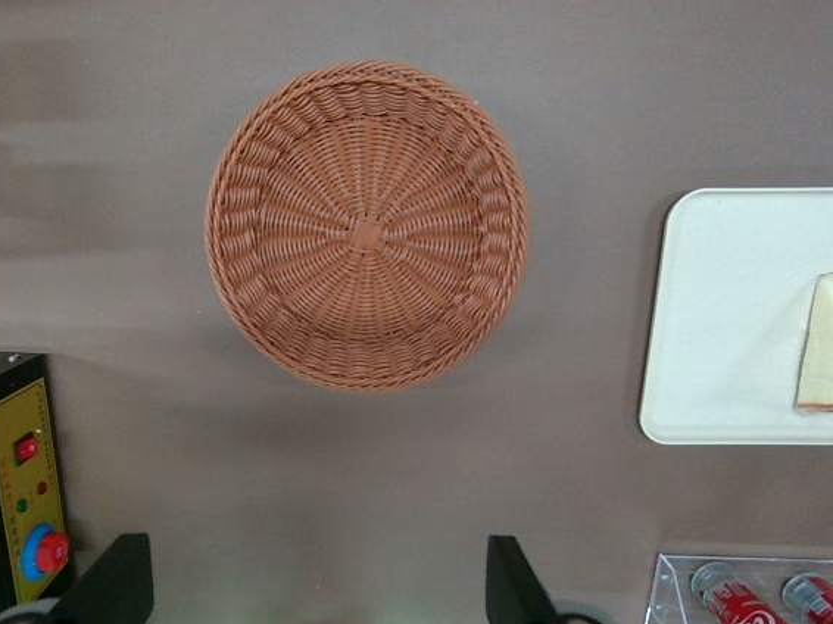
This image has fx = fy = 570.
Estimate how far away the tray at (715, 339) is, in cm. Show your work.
Physical span ≈ 26.8 cm
Edges: (735, 189), (735, 443)
Span in the image = 443 - 189 = 254 px
Distance = focal length × physical span / span in the image = 570 × 26.8 / 254 = 60.1 cm
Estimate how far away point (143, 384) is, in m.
0.623
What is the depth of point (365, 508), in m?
0.657
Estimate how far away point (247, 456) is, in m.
0.643
